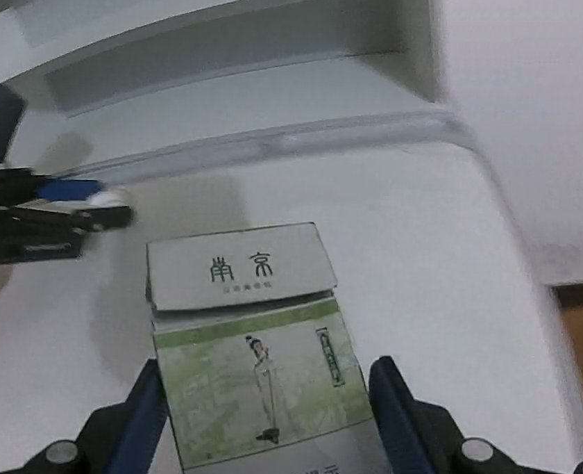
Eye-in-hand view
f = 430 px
| closer to camera (pixel (407, 66) vs pixel (355, 376)) | pixel (355, 376) |
| lens-to-pixel (520, 249) distance | 9.8in |
| pixel (336, 348) camera range | 4.7in |
| direct distance pixel (407, 66)–pixel (118, 238) | 14.2in |
| farther from viewpoint pixel (0, 105) vs pixel (118, 238) | pixel (118, 238) |
| pixel (246, 206) distance from viewpoint | 13.0in |
